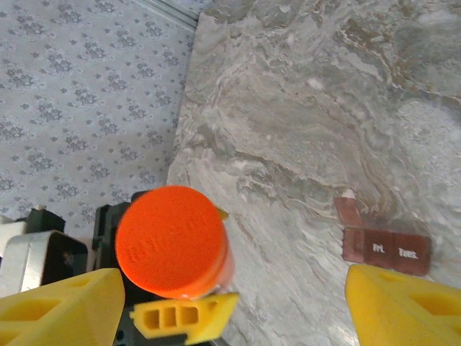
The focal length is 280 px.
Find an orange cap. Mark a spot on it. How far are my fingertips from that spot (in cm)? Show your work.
Where the fingertips would meet: at (234, 279), depth ≈ 9.3 cm
Orange cap: at (171, 238), depth ≈ 12.8 cm
Ahead = object depth − fingertip depth = 12.8 − 9.3 = 3.5 cm
Right of the fingertips ≈ -2.8 cm
Down from the fingertips ≈ -0.6 cm
Straight-line distance = √(ahead² + right² + down²) = √(3.5² + (-2.8)² + (-0.6)²) = 4.5 cm
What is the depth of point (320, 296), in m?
0.365
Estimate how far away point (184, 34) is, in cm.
82.0
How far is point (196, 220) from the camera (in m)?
0.130
